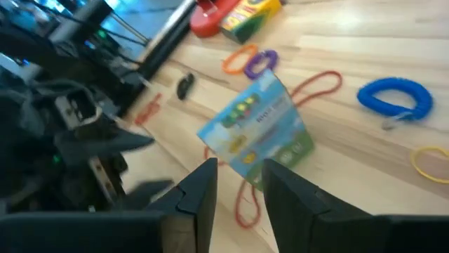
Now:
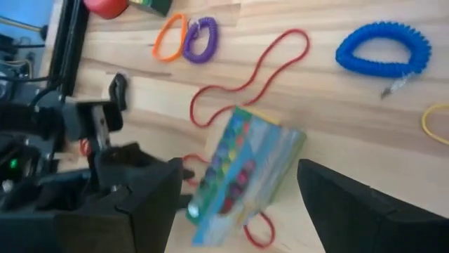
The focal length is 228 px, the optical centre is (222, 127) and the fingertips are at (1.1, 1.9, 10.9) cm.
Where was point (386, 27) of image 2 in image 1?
[403, 82]
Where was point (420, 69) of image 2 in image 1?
[421, 115]
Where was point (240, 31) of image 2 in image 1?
[293, 65]
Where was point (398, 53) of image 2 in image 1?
[407, 102]
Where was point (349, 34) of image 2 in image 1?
[373, 81]
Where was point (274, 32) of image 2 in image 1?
[317, 70]
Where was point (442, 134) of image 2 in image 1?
[426, 170]
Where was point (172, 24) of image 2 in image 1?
[245, 51]
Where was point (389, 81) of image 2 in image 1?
[392, 120]
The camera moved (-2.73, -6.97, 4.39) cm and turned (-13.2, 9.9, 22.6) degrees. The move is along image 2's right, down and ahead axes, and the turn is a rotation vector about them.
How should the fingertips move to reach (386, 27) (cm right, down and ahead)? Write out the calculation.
In image 1: (403, 82)
Lens distortion: small
With the camera's turn undone = (403, 82) rotated by (13.2, -9.9, -22.6) degrees = (322, -28)
Shift in x = 322 - 386 = -64 px
Pixels from centre = 322 - 222 = 100 px
Depth = (focal length · move right - pixels from centre · move ahead) / shift = (228 · (-2.73) - 100 · 4.39) / (-64) = (-622.44 - 439) / (-64) = -1061.44 / (-64) = 16.6 cm
Right of the camera ≈ 12.1 cm
Down from the camera ≈ -7.4 cm
From the fingertips = (right, down, depth) - fingertips = (12.1, -7.4, 16.6) - (1.1, 1.9, 10.9) = (11.0, -9.3, 5.7) cm
Between the fingers? no
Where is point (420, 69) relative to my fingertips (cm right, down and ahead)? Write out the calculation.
In image 1: (421, 115)
Lens distortion: small
With the camera's turn undone = (421, 115) rotated by (13.2, -9.9, -22.6) degrees = (344, 1)
Shift in x = 344 - 420 = -76 px
Pixels from centre = 344 - 222 = 122 px
Depth = (focal length · move right - pixels from centre · move ahead) / shift = (228 · (-2.73) - 122 · 4.39) / (-76) = (-622.44 - 535.58) / (-76) = -1158.02 / (-76) = 15.2 cm
Right of the camera ≈ 13.4 cm
Down from the camera ≈ -4.0 cm
From the fingertips = (right, down, depth) - fingertips = (13.4, -4.0, 15.2) - (1.1, 1.9, 10.9) = (12.3, -5.9, 4.3) cm
Between the fingers? no
